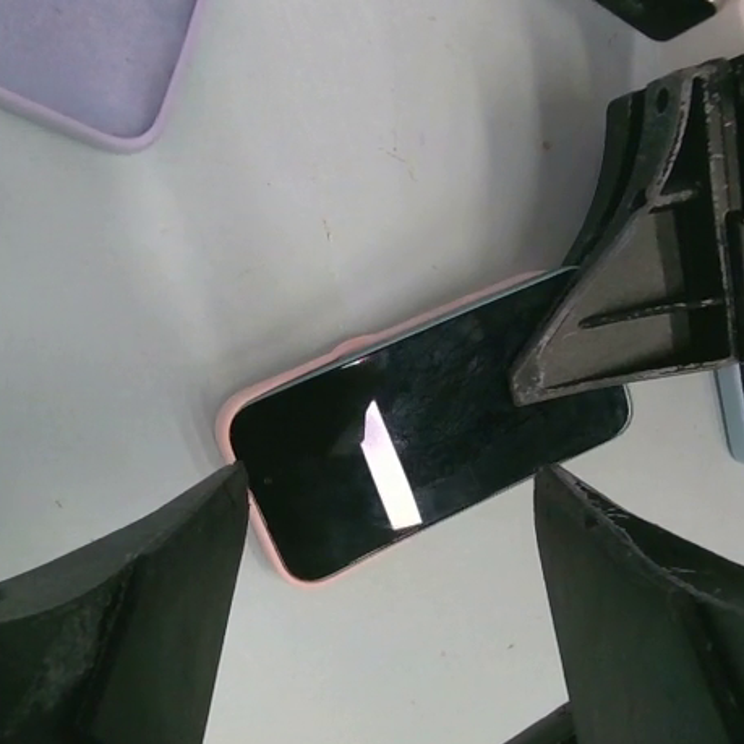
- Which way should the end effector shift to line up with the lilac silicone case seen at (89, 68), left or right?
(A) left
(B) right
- A
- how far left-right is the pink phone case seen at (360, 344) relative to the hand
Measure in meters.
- 0.011 m to the left
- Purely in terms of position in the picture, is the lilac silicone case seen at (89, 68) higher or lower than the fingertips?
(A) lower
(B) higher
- B
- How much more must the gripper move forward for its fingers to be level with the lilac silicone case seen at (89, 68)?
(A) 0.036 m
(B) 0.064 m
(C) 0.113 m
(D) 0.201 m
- C
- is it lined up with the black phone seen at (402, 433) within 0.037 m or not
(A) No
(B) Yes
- A
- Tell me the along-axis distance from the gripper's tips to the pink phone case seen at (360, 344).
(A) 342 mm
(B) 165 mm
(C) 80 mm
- C
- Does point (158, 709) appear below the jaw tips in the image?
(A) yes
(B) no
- A
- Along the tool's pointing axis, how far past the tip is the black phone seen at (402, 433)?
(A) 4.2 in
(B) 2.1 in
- B
